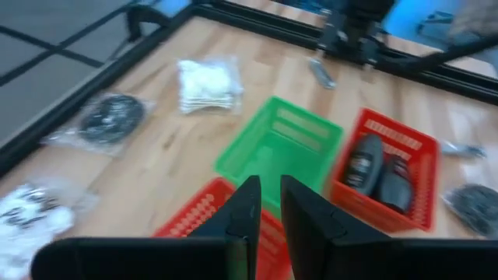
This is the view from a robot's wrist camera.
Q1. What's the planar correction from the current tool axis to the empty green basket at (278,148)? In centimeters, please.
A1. Right 3.0 centimeters / down 8.1 centimeters

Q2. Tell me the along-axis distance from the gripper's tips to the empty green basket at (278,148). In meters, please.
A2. 0.255 meters

